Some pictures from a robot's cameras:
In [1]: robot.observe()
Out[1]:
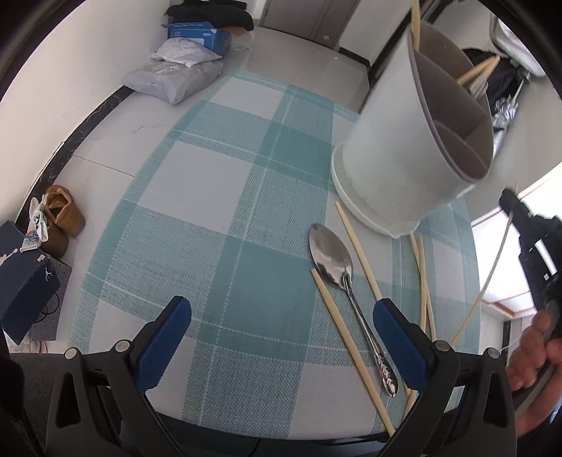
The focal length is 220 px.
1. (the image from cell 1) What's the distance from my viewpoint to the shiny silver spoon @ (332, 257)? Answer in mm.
165
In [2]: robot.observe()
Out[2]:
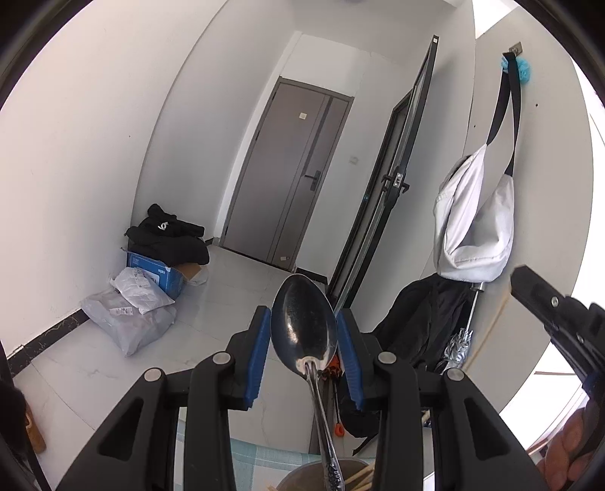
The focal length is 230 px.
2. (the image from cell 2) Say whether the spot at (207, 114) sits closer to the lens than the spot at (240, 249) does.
yep
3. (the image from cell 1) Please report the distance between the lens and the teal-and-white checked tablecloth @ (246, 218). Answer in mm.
157
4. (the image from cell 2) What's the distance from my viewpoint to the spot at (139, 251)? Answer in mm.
919
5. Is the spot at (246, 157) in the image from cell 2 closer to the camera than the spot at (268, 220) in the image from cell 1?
nope
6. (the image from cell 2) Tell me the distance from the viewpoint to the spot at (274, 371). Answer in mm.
1006
